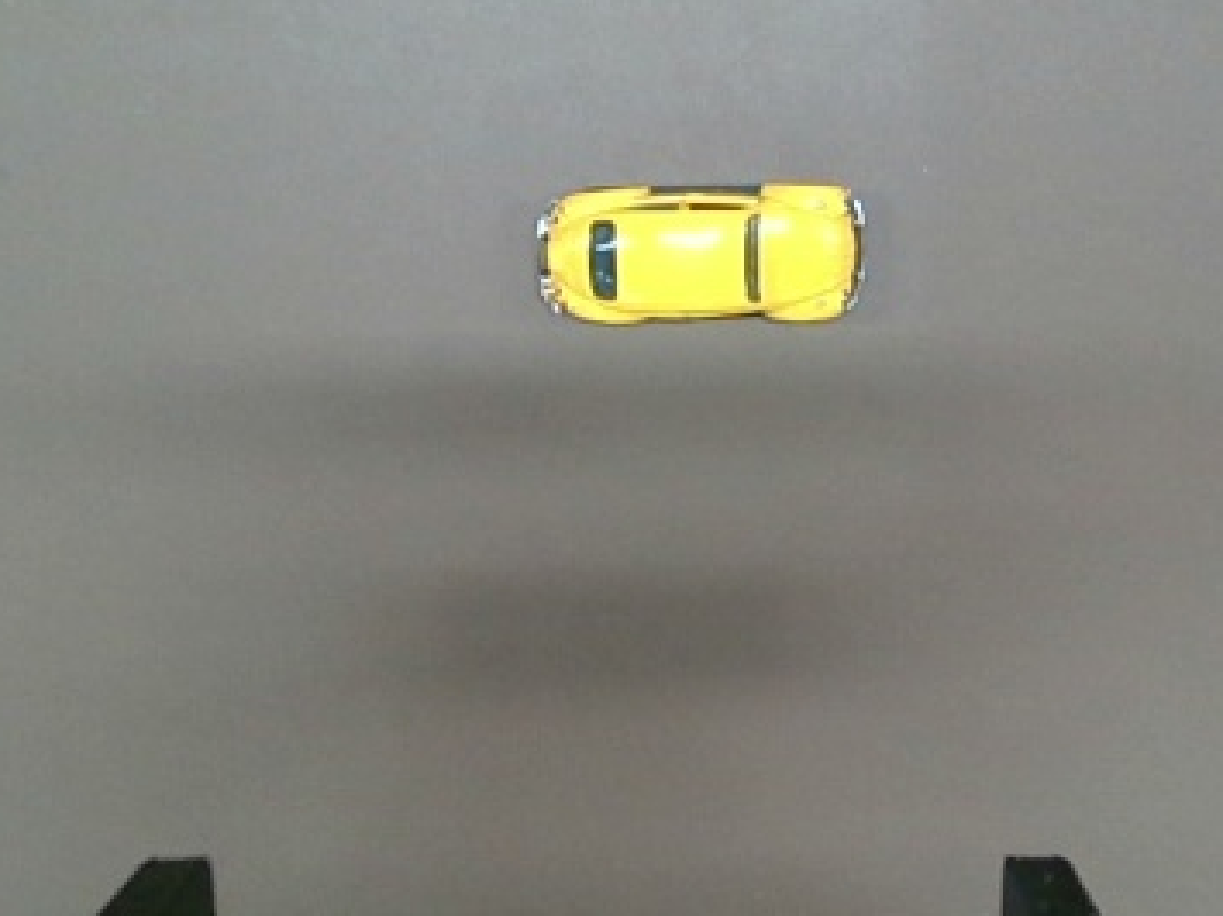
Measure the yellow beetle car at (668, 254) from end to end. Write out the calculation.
True size ≈ 10.8 cm
Endpoints: (539, 257), (862, 251)
Size in pixels = √((862 - 539)² + (257 - 251)²) = 323 px
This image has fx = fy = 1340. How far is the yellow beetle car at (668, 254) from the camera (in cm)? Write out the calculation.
Distance from the camera = focal length · true size / size in pixels = 1340 · 10.8 / 323 = 44.8 cm
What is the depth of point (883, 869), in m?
0.51
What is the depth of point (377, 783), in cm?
49.6
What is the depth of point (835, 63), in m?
0.46
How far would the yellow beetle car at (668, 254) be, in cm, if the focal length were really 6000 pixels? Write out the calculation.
Distance from the camera = focal length · true size / size in pixels = 6000 · 10.8 / 323 = 200.6 cm
